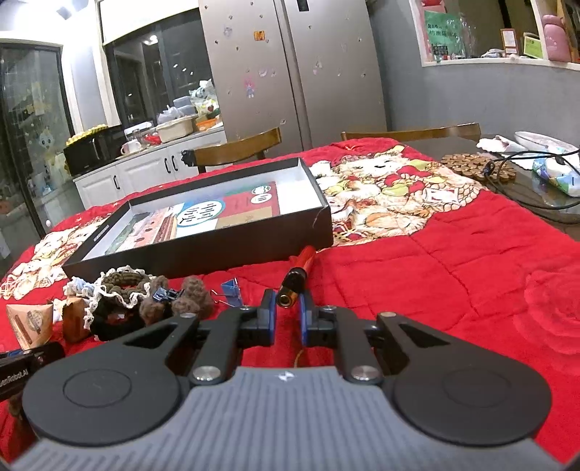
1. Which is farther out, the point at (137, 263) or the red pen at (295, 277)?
The point at (137, 263).
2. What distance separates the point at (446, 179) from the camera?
336 mm.
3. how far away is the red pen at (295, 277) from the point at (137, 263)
187 mm.
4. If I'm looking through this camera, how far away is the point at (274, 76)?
1265 mm.
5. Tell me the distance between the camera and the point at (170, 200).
438 mm.
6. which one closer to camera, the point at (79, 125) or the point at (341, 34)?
The point at (341, 34).
